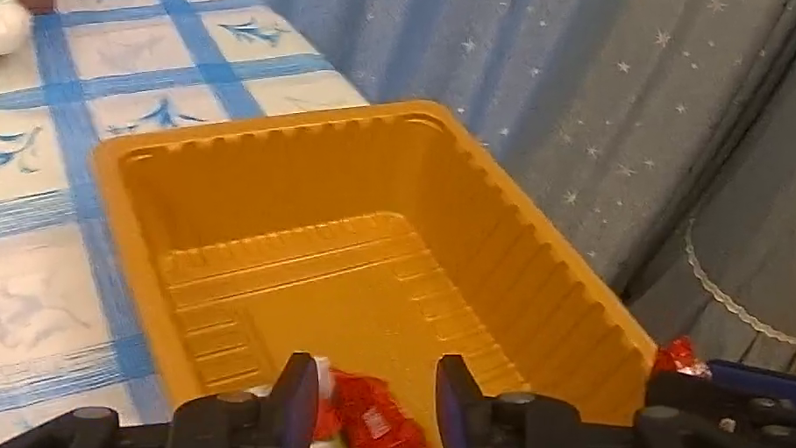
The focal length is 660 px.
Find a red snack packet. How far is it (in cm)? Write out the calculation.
Pixel: (380, 437)
Opposite edges: (344, 434), (403, 412)
Size in the image = √((403 - 344)² + (434 - 412)²) = 63 px
Real size ≈ 2.7 cm
Distance = focal length × real size / size in the image = 660 × 2.7 / 63 = 28.3 cm
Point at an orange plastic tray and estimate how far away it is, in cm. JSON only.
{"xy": [371, 238], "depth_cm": 40.1}
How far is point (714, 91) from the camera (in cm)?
108.6
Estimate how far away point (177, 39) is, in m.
0.51
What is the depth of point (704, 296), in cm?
112.6
